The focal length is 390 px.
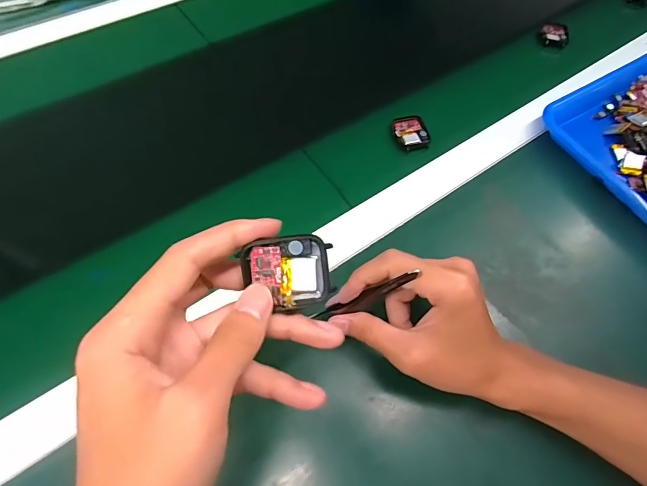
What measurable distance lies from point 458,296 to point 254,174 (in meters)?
0.269

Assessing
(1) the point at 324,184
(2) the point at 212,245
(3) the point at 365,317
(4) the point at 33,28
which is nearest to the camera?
(2) the point at 212,245

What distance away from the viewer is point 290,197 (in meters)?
0.414

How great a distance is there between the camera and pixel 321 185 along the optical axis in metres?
0.406

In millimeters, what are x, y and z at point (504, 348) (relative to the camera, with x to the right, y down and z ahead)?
(127, 74, 268)

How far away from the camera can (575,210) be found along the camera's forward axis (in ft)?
1.318

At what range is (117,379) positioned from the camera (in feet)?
0.511

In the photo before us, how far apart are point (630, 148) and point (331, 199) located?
0.335 meters

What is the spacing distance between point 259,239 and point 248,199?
232 mm

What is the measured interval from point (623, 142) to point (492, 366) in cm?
33.4

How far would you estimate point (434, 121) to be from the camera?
0.679 meters

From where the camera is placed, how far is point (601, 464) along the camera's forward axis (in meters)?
0.271

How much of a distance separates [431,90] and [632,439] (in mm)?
579

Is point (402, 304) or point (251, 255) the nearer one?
point (251, 255)

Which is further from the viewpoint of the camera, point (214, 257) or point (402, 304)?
point (402, 304)

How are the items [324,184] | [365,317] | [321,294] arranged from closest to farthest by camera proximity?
[321,294]
[365,317]
[324,184]

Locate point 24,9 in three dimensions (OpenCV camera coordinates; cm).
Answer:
(-38.3, -30.0, 52.7)

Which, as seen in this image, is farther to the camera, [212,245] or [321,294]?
[321,294]

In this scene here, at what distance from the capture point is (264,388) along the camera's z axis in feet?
0.618

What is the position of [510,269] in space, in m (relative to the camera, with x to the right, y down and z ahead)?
(0.177, 0.025, 0.360)

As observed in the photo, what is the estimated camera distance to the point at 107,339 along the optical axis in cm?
16.2

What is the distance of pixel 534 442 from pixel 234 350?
243mm

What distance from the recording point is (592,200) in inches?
15.80
